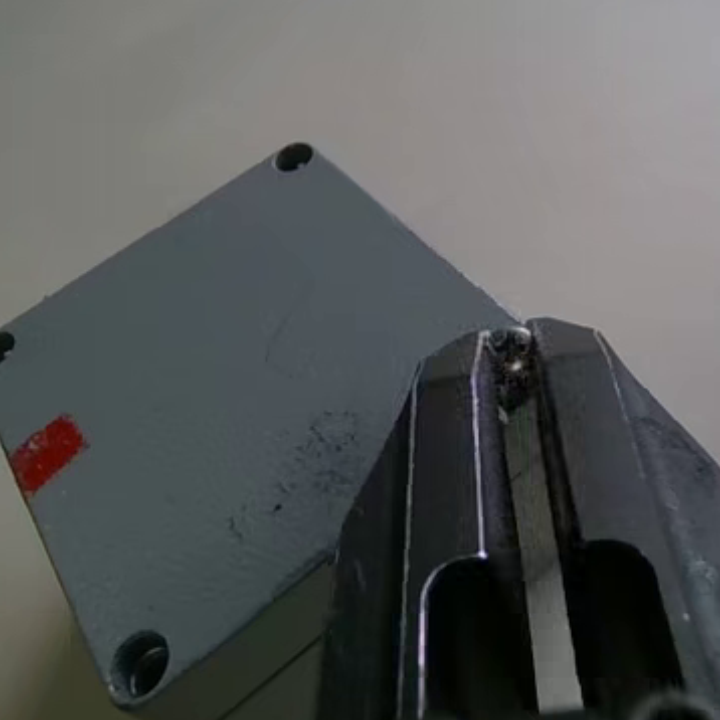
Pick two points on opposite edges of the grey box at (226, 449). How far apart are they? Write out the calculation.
Actual size ≈ 6.7 cm
Edges: (52, 564), (473, 288)
Size in the image = √((473 - 52)² + (564 - 288)²) = 503 px
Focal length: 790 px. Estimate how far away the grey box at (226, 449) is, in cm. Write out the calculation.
Distance = focal length × actual size / size in the image = 790 × 6.7 / 503 = 10.5 cm
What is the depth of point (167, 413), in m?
0.110
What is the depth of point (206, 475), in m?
0.103
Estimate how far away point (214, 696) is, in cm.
9.6
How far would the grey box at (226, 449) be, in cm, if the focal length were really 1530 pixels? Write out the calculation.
Distance = focal length × actual size / size in the image = 1530 × 6.7 / 503 = 20.4 cm
